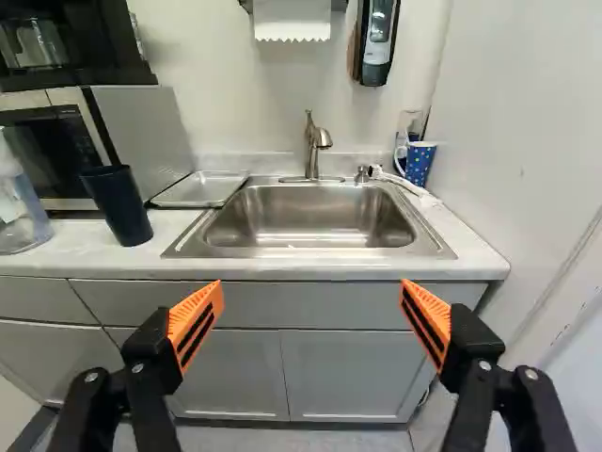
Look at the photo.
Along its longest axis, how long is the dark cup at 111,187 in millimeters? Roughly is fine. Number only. 179
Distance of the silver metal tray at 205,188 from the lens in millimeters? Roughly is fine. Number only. 810
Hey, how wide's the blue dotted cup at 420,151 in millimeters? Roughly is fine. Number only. 77
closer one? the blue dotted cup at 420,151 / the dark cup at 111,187 dark cup
